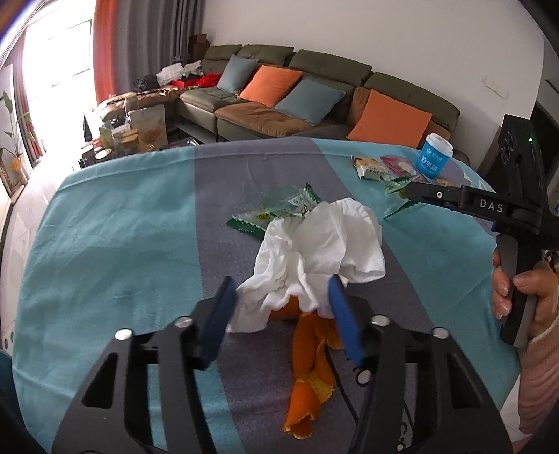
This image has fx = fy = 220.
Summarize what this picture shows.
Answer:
A black gripper reaches toward a crumpled white tissue and wrappers on a striped table, with a hand holding another black gripping tool at the right and a couch with cushions in the background.
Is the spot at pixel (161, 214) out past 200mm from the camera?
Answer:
No.
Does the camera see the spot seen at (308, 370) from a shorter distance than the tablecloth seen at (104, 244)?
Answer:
Yes.
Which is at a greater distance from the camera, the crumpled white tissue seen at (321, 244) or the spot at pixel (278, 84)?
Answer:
The spot at pixel (278, 84).
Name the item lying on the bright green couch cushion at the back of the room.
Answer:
There is no bright green cushion; the cushions on the couch are orange and grey-blue.
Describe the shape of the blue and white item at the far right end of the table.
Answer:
Roughly cylindrical
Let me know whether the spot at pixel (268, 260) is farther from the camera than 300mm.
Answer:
No.
